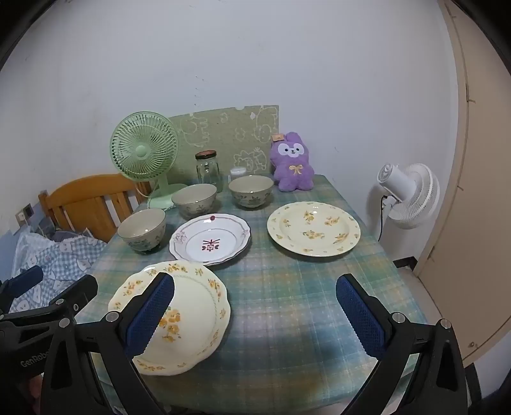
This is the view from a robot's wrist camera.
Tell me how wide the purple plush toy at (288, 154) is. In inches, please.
About 4.5 in.
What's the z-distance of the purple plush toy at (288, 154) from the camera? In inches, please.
About 24.3 in.
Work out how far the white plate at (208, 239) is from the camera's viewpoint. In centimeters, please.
About 43.4 cm.
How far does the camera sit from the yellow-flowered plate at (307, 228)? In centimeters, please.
About 44.7 cm.
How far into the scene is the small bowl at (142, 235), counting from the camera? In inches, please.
About 13.9 in.
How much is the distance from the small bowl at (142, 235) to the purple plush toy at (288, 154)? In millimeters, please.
About 492 mm.
